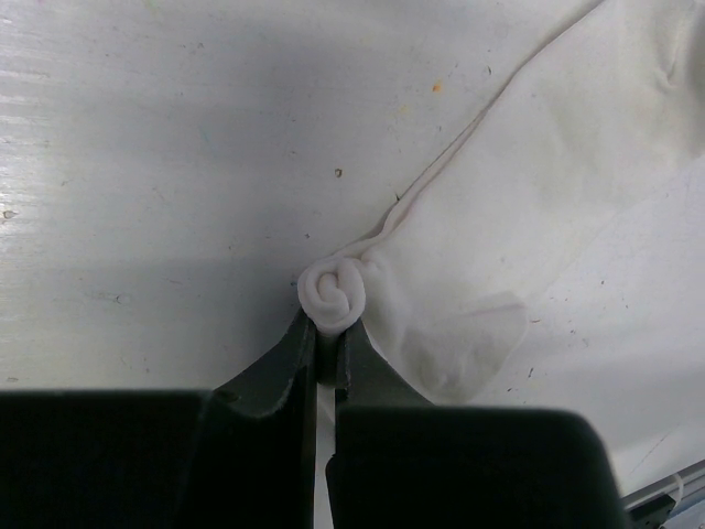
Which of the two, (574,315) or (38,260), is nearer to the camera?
(38,260)

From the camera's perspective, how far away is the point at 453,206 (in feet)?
0.542

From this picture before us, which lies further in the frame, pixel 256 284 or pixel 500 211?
pixel 500 211

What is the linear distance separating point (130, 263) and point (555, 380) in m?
0.240

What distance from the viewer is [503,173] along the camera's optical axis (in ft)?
0.558

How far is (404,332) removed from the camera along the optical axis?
0.586 feet

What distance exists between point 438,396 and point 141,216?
0.478 ft

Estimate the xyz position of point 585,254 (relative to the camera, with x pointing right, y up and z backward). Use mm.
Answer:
(119, 7, -217)

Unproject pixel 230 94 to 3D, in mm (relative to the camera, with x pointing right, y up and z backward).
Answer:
(-32, 47, -115)

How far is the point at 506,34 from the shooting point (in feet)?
0.476

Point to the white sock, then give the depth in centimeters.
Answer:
(518, 244), 18.9 centimeters

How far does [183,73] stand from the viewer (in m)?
0.108

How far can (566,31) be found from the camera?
0.155 m

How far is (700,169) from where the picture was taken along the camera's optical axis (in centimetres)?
23.2

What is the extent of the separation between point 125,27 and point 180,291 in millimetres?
71

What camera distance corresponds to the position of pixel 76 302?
0.393 feet

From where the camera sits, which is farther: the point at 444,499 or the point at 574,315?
the point at 574,315

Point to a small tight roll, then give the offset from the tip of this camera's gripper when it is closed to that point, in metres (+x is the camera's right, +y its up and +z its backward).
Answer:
[333, 291], offset (0.000, 0.010, 0.006)

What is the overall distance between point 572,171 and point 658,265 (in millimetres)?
119
